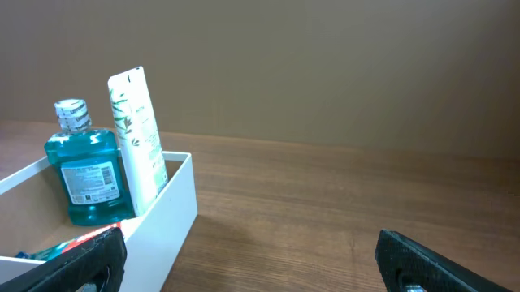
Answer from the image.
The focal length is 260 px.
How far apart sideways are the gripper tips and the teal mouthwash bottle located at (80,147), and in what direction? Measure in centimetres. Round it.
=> Left: 21 cm
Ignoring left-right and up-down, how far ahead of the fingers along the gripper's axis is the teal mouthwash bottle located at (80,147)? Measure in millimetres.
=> Approximately 211 mm
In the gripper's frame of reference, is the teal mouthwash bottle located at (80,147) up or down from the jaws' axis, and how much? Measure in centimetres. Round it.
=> Down: 6 cm
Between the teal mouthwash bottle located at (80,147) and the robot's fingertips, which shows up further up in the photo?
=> The teal mouthwash bottle located at (80,147)
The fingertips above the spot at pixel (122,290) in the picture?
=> Yes
